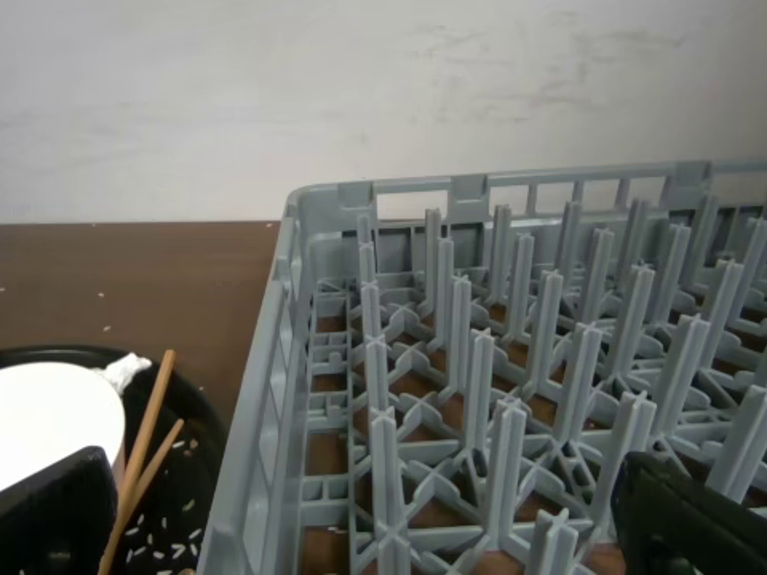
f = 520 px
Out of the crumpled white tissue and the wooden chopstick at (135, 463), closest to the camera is the wooden chopstick.
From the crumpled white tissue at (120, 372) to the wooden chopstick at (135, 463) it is 9.0 cm.
